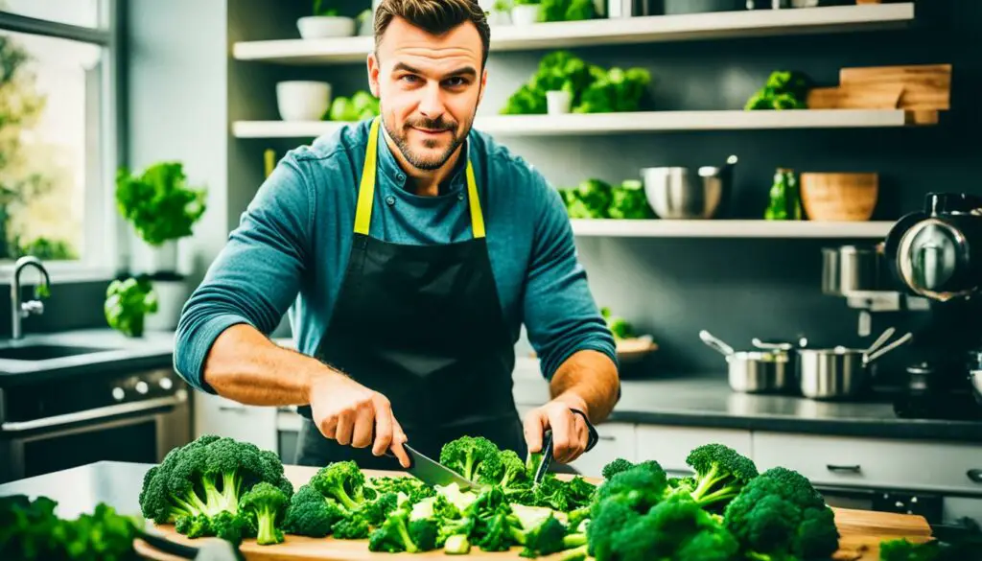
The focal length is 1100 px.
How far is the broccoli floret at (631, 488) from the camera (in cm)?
147.8
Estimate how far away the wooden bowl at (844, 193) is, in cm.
357.6
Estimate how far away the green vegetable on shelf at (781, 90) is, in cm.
366.2
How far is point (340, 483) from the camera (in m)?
1.753
